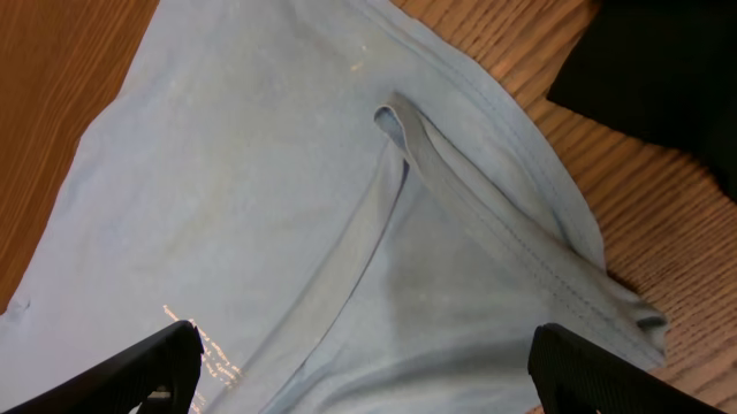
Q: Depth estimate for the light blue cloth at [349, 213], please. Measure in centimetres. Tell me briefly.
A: The light blue cloth at [349, 213] appears at a camera distance of 22 centimeters.
